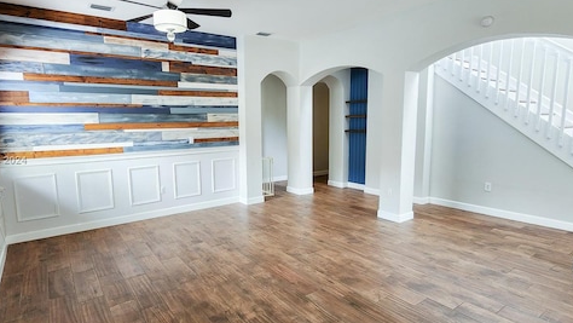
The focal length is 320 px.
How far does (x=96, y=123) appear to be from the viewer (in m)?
4.27

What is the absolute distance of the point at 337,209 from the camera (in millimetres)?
5469

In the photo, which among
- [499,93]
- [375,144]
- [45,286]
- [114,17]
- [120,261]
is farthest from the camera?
[375,144]

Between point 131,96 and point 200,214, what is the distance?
2.08 m

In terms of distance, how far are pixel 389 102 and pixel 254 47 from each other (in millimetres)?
2425

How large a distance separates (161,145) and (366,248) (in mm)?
3298

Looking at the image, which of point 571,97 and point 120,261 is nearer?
point 120,261

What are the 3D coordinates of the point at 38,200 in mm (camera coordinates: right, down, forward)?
(-3208, 497, 3908)

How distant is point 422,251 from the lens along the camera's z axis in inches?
150

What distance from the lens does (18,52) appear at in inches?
145

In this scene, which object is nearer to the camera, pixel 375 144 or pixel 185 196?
pixel 185 196

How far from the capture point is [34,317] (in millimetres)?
2366

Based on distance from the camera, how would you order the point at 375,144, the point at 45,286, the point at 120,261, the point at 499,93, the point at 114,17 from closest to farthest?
the point at 45,286, the point at 120,261, the point at 114,17, the point at 499,93, the point at 375,144

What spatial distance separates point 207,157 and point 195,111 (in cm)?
80

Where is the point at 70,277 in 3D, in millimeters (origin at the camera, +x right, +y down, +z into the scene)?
(-2110, 1131, 2987)

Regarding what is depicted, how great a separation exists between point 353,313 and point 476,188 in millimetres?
3763

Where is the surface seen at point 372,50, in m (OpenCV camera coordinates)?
(1.24, -1.64, 4.89)

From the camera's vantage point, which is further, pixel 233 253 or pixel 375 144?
pixel 375 144

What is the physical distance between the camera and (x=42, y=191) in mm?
3936

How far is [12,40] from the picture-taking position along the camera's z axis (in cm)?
364

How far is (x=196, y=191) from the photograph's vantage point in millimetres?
5342

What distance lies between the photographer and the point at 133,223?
4.63 m

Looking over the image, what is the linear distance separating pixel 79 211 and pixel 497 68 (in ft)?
20.8
